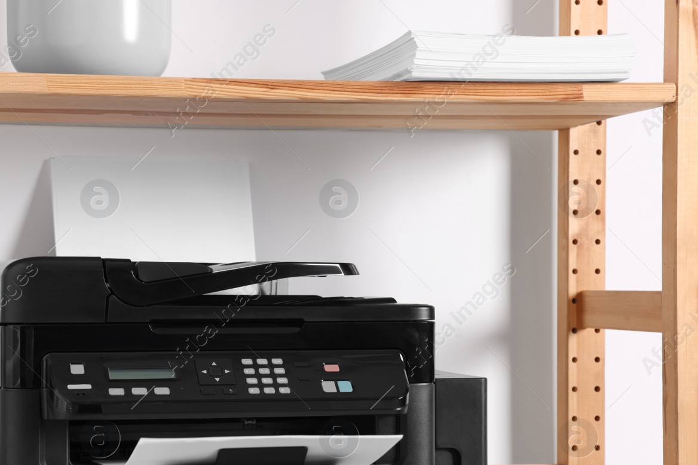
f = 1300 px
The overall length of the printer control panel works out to 326 millimetres.
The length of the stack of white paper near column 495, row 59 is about 298 millimetres.
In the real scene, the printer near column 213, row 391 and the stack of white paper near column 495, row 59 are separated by 419 millimetres, point to point.
